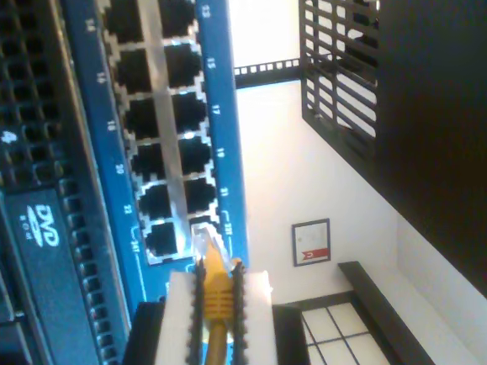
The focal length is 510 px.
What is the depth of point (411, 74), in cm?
35.1
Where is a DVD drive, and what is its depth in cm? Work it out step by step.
Location: (34, 251)
Edges: (30, 291), (77, 278)
Size in pixels = √((77 - 30)² + (291 - 278)²) = 49 px
Physical size ≈ 1.4 cm
Distance = focal length · physical size / size in pixels = 510 · 1.4 / 49 = 14.6 cm
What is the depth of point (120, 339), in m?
0.168
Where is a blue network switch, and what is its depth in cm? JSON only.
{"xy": [219, 98], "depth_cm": 15.2}
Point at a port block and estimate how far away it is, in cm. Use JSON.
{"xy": [155, 170], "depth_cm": 15.8}
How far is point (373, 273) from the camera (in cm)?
552.9
